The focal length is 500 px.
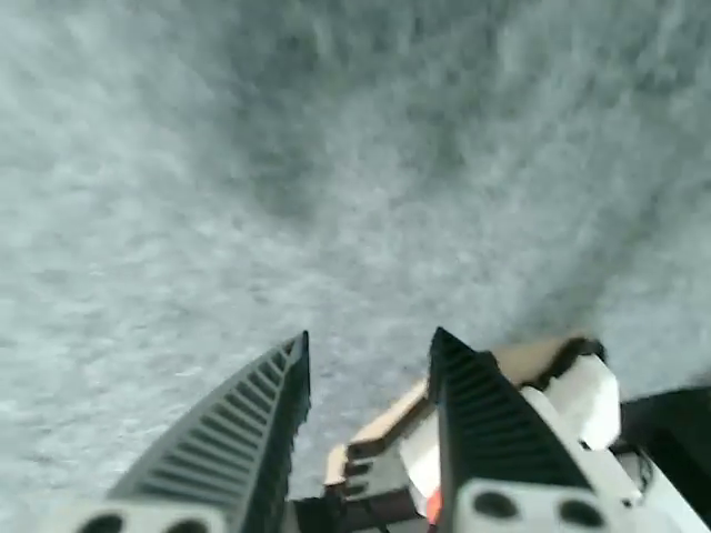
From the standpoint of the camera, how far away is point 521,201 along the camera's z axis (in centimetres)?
15.9

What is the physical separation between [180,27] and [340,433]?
0.160 metres

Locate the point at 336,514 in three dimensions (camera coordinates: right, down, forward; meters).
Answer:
(-0.009, 0.122, 0.249)

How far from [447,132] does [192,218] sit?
7.2 centimetres

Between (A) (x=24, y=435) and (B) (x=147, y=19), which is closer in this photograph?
(B) (x=147, y=19)

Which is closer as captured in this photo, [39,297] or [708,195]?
[39,297]

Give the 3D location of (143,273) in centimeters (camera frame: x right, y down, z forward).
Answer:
(-5.7, 0.2, 13.7)

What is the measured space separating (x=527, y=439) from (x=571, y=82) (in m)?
0.099

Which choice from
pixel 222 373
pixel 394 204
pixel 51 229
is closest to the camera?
pixel 51 229

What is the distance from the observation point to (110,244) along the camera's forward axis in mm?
129

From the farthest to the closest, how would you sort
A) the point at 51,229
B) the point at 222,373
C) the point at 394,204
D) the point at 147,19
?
the point at 222,373 > the point at 394,204 > the point at 51,229 > the point at 147,19

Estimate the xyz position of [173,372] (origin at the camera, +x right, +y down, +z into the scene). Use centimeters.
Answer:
(-5.8, 3.4, 16.2)

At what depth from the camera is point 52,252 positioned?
126 mm

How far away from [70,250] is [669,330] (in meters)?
0.246

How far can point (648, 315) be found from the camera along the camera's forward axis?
222mm

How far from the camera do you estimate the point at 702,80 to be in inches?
5.95

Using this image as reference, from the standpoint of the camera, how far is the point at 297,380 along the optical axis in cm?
11.5

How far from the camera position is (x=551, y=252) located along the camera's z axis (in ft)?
0.584

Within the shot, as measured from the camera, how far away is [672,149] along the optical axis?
16.5 centimetres

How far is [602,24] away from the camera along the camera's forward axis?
0.130 meters

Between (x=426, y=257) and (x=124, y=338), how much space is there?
9.5 centimetres

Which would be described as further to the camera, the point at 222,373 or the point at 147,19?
the point at 222,373

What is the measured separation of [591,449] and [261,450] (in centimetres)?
20.0
